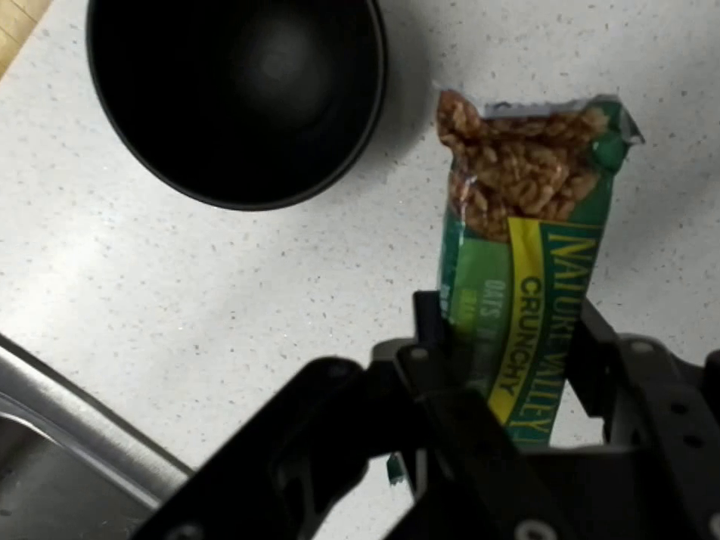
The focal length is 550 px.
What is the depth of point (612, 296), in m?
0.311
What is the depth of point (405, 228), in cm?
30.3
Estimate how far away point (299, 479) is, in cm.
9.8
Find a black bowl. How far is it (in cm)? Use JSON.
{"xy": [239, 82], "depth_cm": 27.6}
